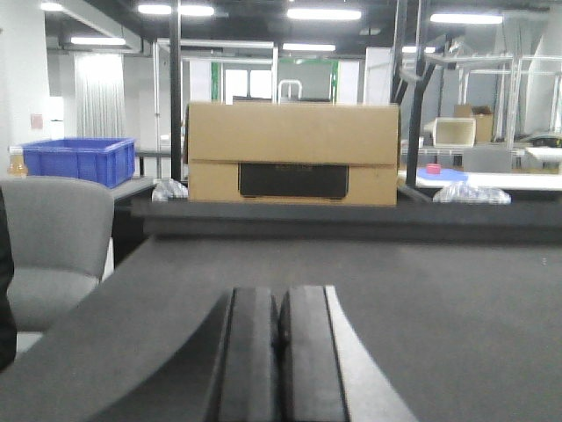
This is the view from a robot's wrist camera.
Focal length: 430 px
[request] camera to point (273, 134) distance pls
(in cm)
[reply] About 89.4 cm
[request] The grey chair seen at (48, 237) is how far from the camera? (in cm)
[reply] About 112.0 cm
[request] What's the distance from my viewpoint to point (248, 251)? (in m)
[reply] About 0.839 m
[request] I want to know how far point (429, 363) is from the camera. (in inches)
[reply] About 18.4 in
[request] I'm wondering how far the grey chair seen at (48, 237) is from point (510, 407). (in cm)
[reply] About 107.2 cm
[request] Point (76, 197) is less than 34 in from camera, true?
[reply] No
